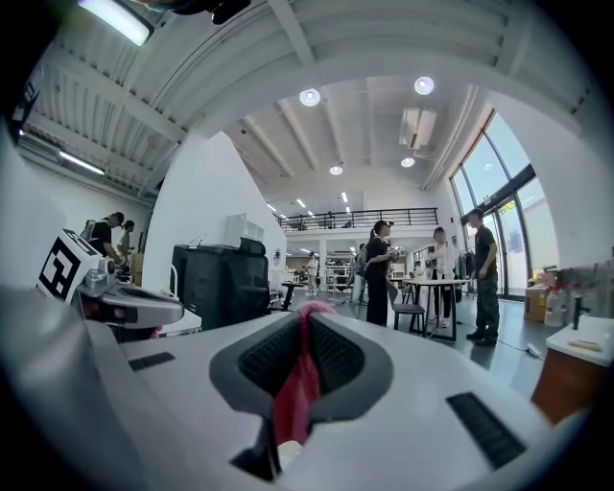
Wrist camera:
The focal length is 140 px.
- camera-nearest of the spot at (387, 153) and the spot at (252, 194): the spot at (252, 194)
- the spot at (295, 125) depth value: 458cm
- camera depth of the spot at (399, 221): 549cm
